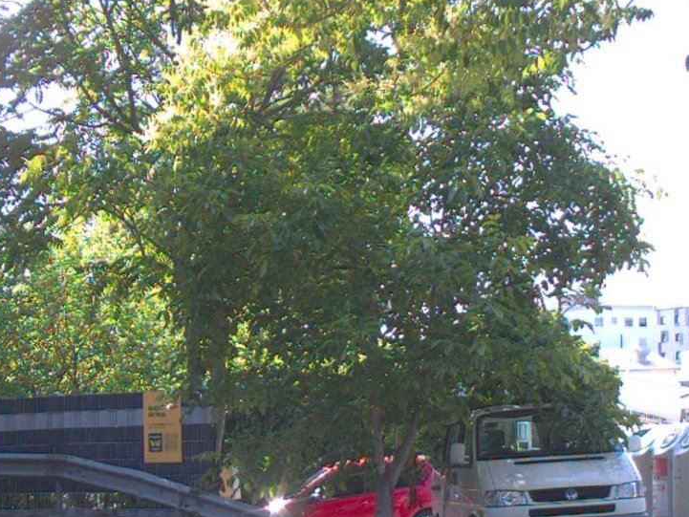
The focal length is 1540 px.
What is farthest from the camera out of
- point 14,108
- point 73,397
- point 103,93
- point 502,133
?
point 73,397

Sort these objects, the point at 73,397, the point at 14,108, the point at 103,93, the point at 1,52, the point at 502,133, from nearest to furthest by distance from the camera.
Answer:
the point at 502,133 → the point at 1,52 → the point at 103,93 → the point at 14,108 → the point at 73,397

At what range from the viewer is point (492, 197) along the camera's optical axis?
60.6ft

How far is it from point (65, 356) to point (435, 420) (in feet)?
27.5

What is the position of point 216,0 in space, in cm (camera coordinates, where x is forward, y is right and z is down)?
(960, -79, -151)

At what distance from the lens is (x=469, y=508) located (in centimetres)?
1740

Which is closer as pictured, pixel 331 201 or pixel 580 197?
pixel 331 201

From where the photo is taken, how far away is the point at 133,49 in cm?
2106

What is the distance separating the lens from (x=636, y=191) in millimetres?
18943

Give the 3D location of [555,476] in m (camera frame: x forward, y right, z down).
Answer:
(16.27, 2.22, 2.18)

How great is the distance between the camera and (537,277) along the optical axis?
731 inches

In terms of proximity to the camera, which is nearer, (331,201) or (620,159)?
(331,201)

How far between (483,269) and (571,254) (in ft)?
3.82

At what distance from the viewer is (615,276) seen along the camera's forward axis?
1863cm

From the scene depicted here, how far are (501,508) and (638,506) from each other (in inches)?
56.7

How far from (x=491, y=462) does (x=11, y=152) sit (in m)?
7.40

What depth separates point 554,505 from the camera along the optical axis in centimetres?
1609

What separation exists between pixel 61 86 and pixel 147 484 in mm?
5019

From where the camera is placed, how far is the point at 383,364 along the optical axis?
52.8ft

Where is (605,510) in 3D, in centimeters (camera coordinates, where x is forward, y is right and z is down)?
(1598, 270, 249)

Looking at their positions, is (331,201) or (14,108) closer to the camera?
(331,201)

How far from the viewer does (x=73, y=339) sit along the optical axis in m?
24.9

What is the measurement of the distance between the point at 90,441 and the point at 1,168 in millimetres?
3663
